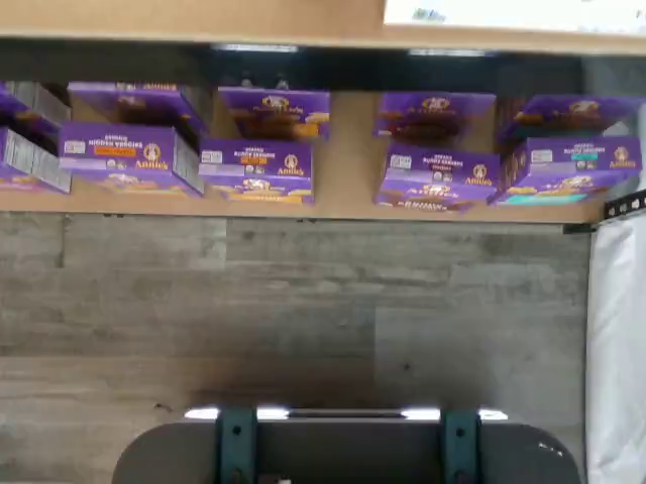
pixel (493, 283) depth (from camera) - 1.008m
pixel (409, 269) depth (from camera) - 1.009m
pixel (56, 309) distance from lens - 1.003m
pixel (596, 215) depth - 0.963m
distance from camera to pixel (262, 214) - 0.951m
